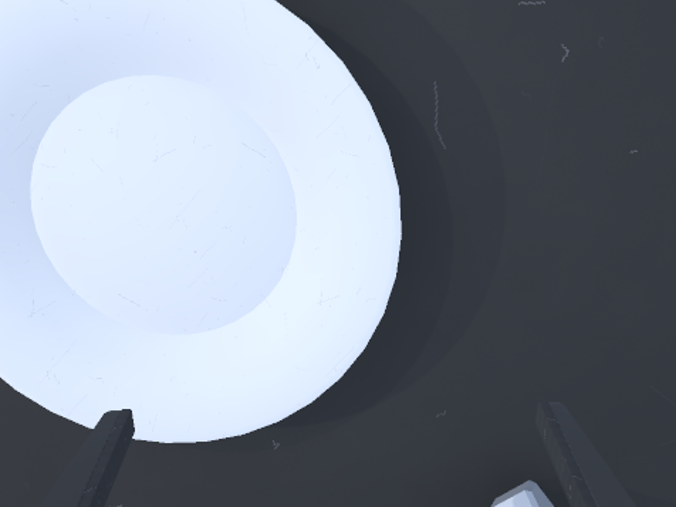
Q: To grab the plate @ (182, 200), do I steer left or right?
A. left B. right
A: A.
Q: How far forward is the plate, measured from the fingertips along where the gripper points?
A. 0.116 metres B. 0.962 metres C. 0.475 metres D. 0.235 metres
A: A.
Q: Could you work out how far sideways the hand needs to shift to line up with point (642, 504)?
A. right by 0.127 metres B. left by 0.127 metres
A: A.
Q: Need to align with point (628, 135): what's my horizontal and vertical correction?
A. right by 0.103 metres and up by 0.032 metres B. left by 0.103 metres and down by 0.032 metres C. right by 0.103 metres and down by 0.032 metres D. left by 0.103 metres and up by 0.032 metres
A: A.
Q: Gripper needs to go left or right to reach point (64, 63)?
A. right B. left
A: B.
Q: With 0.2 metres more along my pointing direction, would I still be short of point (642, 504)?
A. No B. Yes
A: A.
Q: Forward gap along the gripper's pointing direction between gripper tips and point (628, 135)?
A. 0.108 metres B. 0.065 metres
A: A.
